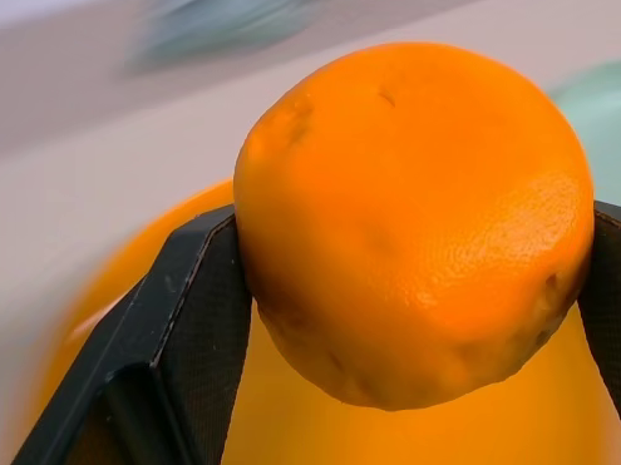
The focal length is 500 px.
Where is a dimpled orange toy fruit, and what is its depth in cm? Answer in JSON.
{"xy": [413, 191], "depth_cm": 7.4}
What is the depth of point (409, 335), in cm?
6.8
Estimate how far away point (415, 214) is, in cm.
7.2
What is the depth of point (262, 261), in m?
0.079
